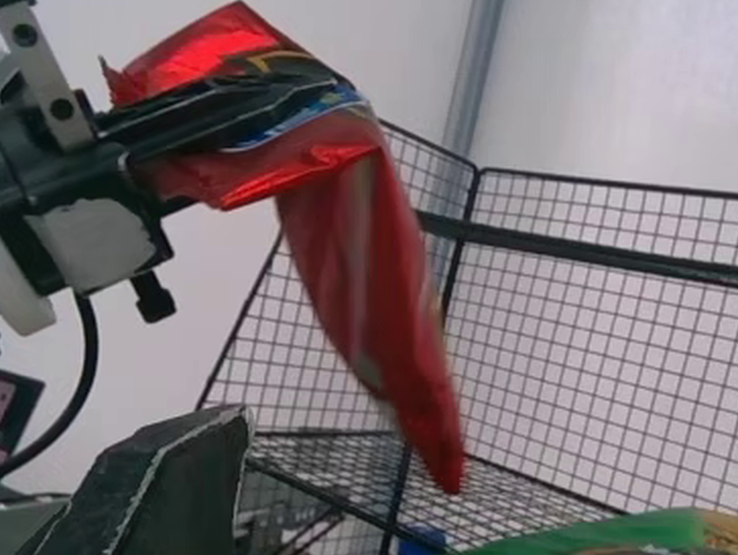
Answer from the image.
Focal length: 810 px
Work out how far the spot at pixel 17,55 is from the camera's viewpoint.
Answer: 21.1 centimetres
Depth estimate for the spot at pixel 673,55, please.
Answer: 80.9 centimetres
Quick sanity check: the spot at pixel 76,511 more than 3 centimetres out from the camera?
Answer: Yes
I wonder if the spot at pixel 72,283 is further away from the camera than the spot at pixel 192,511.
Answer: Yes
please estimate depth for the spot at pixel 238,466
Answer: 10.0 centimetres
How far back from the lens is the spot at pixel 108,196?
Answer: 22.3 centimetres
